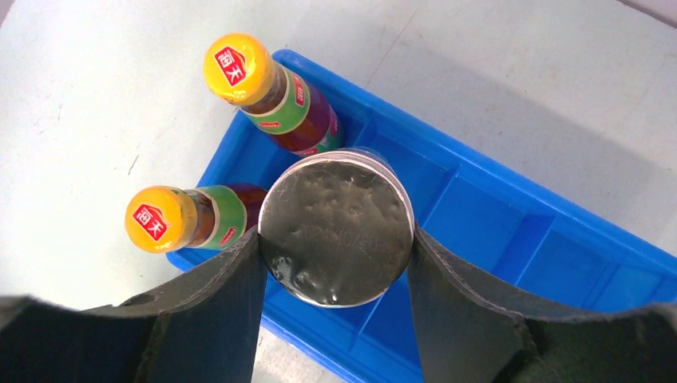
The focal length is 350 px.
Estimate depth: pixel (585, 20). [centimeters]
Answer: 31.9 centimeters.
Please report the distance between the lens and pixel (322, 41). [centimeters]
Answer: 35.5 centimeters.
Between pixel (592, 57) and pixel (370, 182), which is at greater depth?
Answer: Pixel (592, 57).
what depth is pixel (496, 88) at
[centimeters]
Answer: 33.0 centimeters.
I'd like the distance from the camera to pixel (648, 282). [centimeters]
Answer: 25.5 centimeters.
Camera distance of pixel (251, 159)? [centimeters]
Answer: 31.8 centimeters.
